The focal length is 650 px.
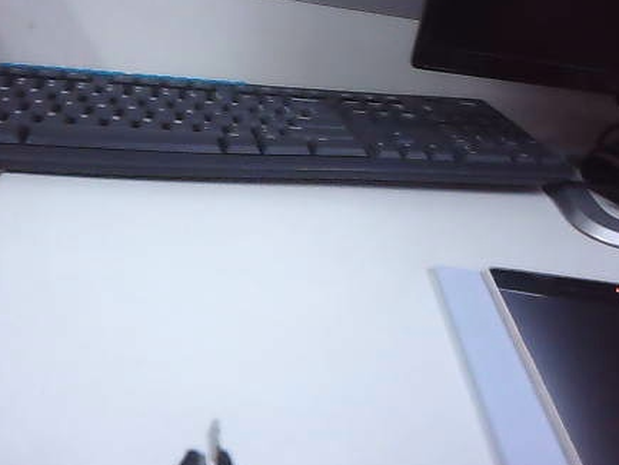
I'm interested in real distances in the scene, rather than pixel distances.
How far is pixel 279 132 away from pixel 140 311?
0.178m

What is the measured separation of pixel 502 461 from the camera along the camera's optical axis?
0.244m

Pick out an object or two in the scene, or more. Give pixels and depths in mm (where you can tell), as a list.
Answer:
- mirror [605, 399]
- bare white table [163, 326]: 274 mm
- black keyboard [206, 126]: 406 mm

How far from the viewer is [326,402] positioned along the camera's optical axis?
0.832ft

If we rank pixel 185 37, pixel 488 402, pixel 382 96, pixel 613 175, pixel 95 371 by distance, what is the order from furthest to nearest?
pixel 185 37 > pixel 382 96 > pixel 613 175 > pixel 488 402 > pixel 95 371

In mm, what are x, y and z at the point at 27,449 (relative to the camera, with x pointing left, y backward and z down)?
(92, -210, 71)

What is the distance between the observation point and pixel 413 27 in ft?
1.902

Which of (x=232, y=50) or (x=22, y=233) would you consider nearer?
(x=22, y=233)

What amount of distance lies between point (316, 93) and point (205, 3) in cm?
14.2

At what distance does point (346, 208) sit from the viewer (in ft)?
1.299

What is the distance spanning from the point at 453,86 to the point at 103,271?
384 millimetres

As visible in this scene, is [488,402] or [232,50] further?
[232,50]

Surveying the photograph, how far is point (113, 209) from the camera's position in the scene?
34.6 centimetres

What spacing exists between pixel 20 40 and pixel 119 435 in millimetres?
437

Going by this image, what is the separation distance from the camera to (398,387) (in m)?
0.269

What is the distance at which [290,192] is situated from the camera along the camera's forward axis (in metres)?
0.400

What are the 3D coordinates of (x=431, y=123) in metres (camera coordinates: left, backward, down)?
(-0.088, -0.477, -0.079)

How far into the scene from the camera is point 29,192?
0.344 meters
